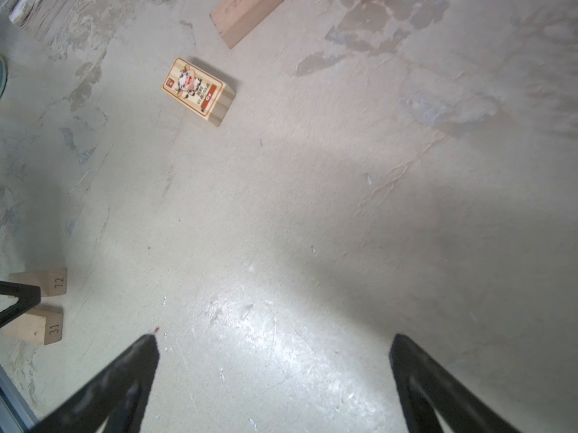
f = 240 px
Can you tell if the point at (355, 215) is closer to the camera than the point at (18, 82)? yes
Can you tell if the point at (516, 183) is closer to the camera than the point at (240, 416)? yes
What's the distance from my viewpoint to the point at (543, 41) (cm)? 13.1
